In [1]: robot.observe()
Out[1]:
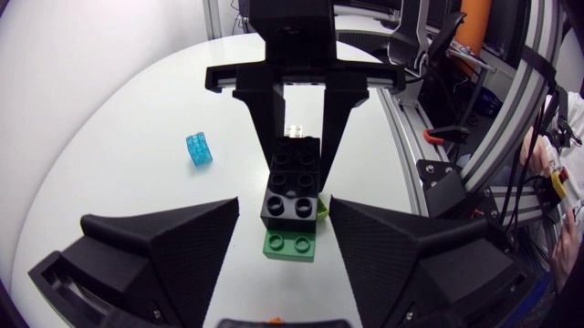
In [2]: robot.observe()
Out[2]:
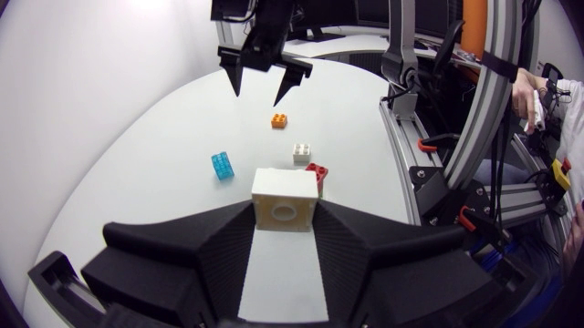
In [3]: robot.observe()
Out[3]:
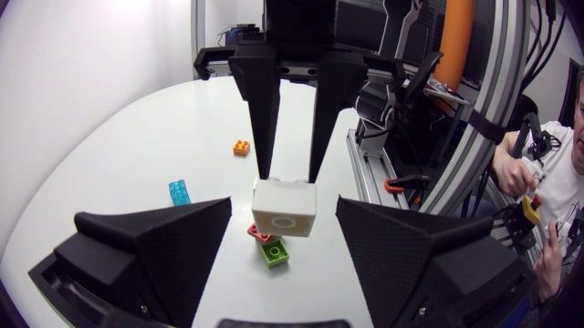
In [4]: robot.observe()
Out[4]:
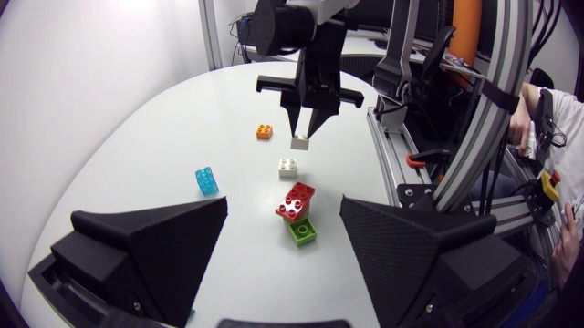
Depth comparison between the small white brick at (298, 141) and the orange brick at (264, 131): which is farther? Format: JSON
{"value": "orange brick"}

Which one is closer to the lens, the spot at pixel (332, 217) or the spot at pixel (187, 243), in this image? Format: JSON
{"value": "spot at pixel (187, 243)"}

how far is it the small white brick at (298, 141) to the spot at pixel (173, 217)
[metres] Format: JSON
{"value_m": 0.303}

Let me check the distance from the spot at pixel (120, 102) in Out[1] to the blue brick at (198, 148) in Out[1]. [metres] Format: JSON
{"value_m": 0.462}

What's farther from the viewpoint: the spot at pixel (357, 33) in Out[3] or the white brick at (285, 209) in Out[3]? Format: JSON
{"value": "spot at pixel (357, 33) in Out[3]"}

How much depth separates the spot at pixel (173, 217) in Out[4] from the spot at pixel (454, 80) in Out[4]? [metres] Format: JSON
{"value_m": 1.221}

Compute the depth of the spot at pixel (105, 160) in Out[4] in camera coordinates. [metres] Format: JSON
{"value_m": 0.468}

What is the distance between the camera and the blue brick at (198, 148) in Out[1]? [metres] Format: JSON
{"value_m": 0.302}

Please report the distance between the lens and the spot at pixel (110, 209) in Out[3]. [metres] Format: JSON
{"value_m": 0.299}

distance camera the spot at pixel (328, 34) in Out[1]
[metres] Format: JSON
{"value_m": 0.108}

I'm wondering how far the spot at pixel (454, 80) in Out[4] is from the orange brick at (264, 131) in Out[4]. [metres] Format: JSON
{"value_m": 1.842}

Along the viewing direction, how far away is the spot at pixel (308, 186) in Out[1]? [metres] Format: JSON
{"value_m": 0.119}

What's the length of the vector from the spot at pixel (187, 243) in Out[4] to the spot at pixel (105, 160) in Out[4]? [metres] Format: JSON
{"value_m": 0.649}

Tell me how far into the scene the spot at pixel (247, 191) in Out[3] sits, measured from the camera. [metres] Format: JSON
{"value_m": 0.386}

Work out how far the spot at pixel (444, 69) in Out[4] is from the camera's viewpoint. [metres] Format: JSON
{"value_m": 1.404}

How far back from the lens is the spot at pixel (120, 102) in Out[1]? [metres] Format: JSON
{"value_m": 0.504}

